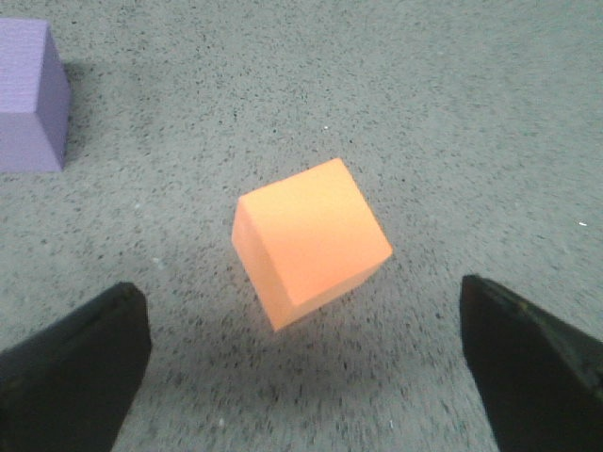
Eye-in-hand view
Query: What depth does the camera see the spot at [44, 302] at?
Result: The camera is 242mm from the spot at [44, 302].
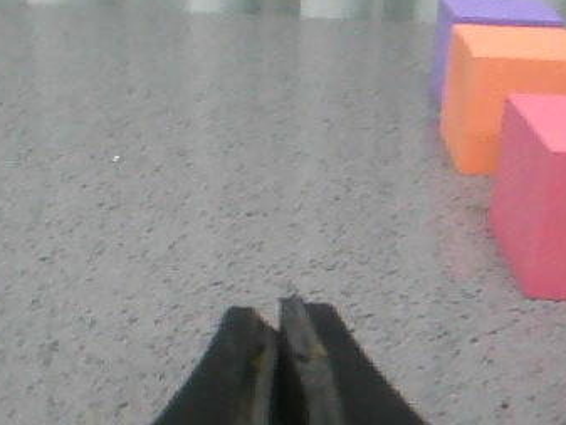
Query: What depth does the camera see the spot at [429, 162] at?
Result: The camera is 421mm from the spot at [429, 162].
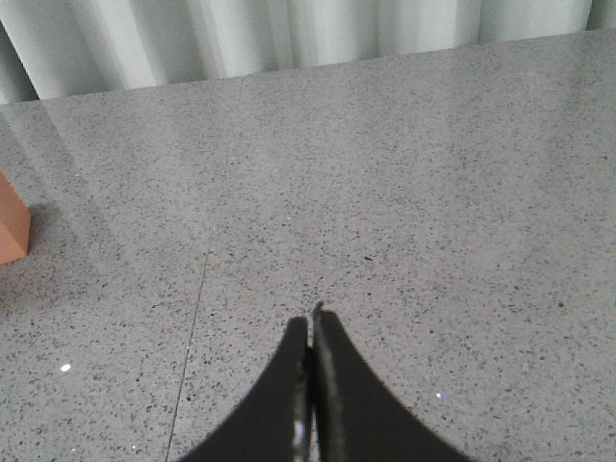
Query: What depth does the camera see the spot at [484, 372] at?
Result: The camera is 270mm from the spot at [484, 372].
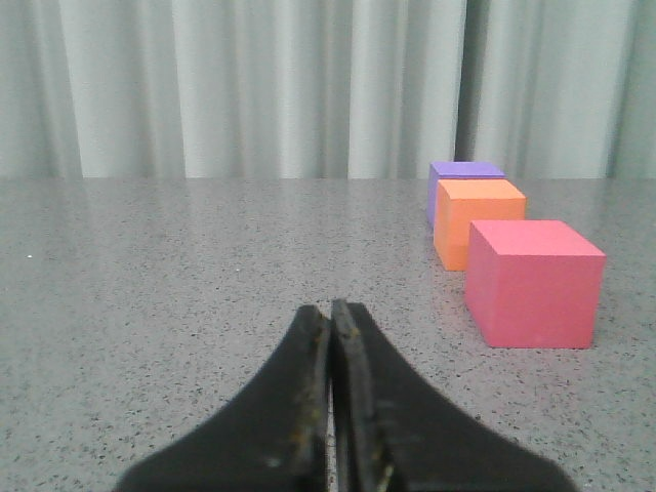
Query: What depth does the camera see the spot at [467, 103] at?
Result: The camera is 703mm from the spot at [467, 103].
